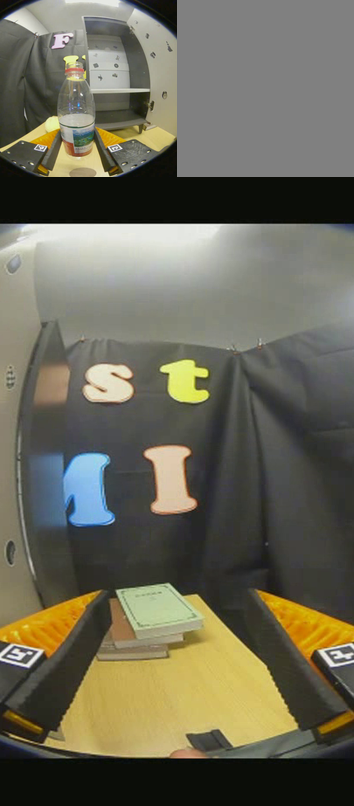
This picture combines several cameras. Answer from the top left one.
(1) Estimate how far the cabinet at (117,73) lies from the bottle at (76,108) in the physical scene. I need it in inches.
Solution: 24.9
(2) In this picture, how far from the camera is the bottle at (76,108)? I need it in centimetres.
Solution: 9.6
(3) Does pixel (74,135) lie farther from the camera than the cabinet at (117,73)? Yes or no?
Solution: No.
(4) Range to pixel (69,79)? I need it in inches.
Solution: 4.3
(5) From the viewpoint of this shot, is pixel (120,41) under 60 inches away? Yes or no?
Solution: Yes.
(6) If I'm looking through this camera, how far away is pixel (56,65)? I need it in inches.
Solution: 31.0
